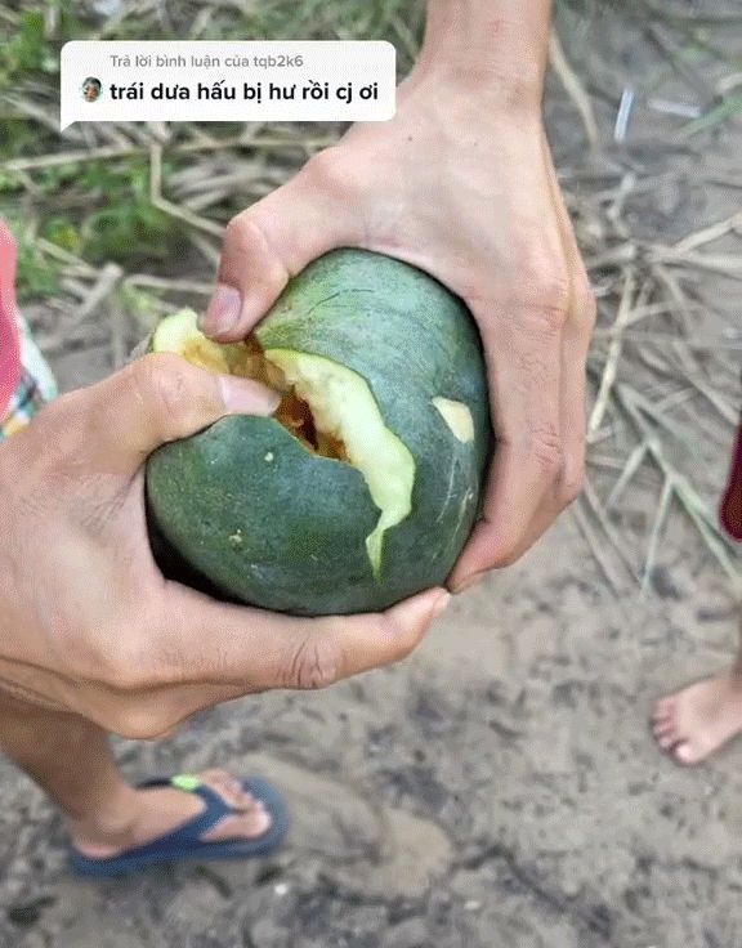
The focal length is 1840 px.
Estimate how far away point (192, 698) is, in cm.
140.1
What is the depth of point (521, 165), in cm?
143.2
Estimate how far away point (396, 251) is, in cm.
142.0
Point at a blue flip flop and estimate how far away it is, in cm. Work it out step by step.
Location: (193, 831)
Endpoints: (72, 867), (284, 805)
Span in the image = √((284 − 72)² + (867 − 805)²) = 221 px
Actual span ≈ 23.0 cm
Distance = focal length × actual span ÷ span in the image = 1840 × 23.0 ÷ 221 = 191.5 cm
